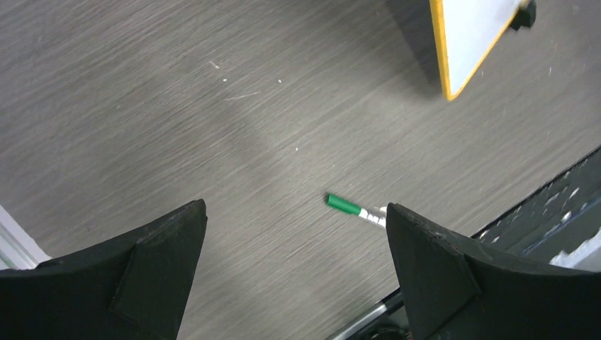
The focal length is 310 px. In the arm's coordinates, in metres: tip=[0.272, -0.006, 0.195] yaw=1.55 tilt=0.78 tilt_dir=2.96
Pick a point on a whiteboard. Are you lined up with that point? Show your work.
Whiteboard: pixel (470, 21)
Going straight down, the gripper lands at: (270, 170)
Offset right in the picture ≈ 0.170 m
Offset up in the picture ≈ 0.137 m
Picture right, in the arm's axes = (cos(yaw), sin(yaw)) = (cos(1.55), sin(1.55)) = (0.021, 1.000)
Picture up, in the arm's axes = (-sin(yaw), cos(yaw)) = (-1.000, 0.021)
Move = offset right · picture right + offset up · picture up = 0.170 · (0.021, 1.000) + 0.137 · (-1.000, 0.021) = (-0.133, 0.173) m
Goal = tip + move = (0.272, -0.006) + (-0.133, 0.173) = (0.139, 0.167) m
Length of the move = √((-0.133)² + 0.173²) = 0.218 m
Lined up (within 0.02 m)? 0.218 ≥ 0.02, so no
